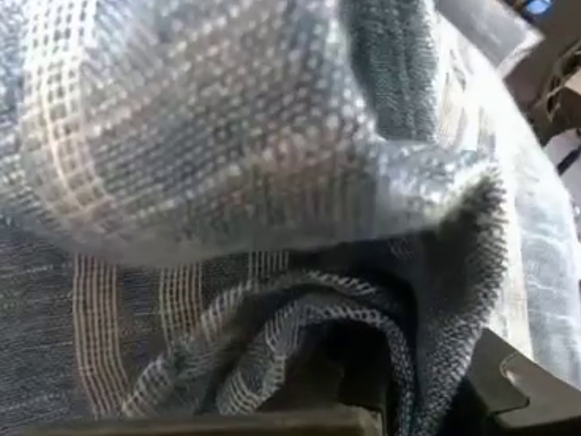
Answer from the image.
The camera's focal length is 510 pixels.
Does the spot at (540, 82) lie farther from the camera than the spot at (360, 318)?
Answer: Yep
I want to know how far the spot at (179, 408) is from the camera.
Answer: It's about 99 mm away.
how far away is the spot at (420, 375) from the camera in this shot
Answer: It's roughly 73 mm from the lens.
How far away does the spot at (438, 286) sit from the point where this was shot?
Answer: 74 mm.
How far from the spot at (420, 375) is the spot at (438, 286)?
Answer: About 13 mm.
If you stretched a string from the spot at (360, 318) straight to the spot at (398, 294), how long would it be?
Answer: About 7 mm apart.
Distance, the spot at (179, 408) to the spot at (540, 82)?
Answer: It comes to 354 mm.
